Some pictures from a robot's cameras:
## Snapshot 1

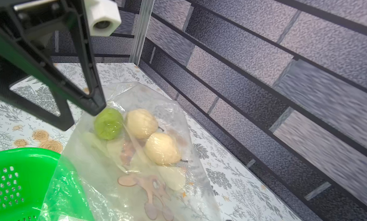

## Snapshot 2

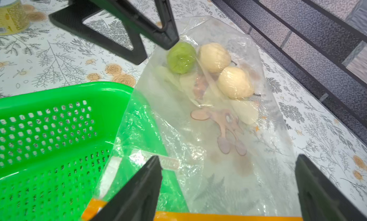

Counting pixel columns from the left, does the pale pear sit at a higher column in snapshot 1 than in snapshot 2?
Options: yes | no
no
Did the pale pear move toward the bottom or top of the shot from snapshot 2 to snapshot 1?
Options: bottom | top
bottom
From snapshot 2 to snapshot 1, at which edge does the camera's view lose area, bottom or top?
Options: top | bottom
bottom
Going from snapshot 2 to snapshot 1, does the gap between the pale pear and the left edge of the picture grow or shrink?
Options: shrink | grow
shrink
